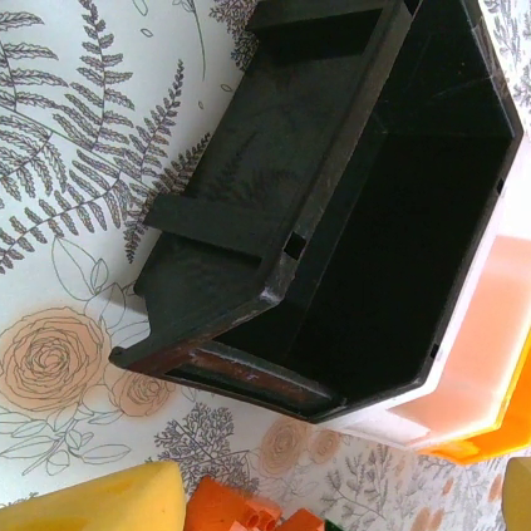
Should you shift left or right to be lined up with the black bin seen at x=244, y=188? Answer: left
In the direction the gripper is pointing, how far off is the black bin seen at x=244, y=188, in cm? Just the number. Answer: 10.3
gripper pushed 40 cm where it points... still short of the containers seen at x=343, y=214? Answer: no
